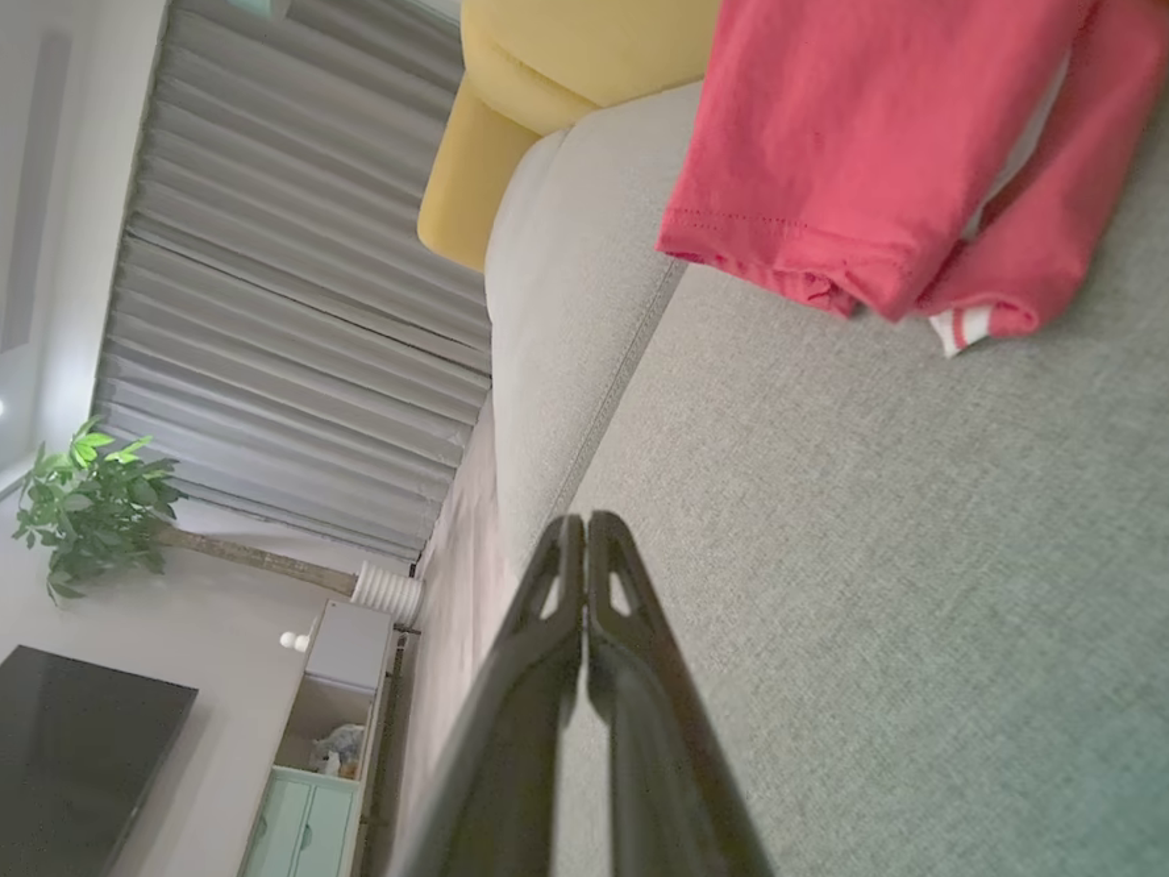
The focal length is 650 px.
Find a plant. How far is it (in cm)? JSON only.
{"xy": [92, 503], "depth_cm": 291.1}
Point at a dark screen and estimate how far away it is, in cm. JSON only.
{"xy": [13, 774], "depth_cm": 211.1}
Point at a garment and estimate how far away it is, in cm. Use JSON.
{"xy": [881, 129], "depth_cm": 18.0}
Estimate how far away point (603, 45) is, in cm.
88.1
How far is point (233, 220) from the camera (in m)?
3.27
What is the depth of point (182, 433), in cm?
372.9
